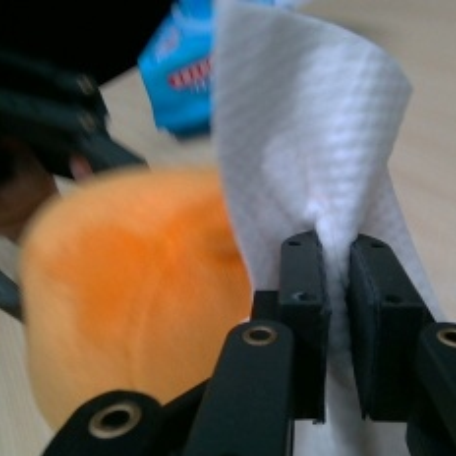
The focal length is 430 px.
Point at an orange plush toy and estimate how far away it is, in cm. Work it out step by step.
Pixel: (136, 289)
Opposite edges: (25, 313), (243, 262)
Size in pixels = √((243 - 25)² + (313 - 262)²) = 224 px
True size ≈ 6.5 cm
Depth = focal length × true size / size in pixels = 430 × 6.5 / 224 = 12.5 cm
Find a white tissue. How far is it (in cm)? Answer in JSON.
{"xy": [311, 93], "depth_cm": 10.2}
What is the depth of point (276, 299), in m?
0.087
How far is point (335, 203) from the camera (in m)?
0.106
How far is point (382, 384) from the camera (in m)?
0.077
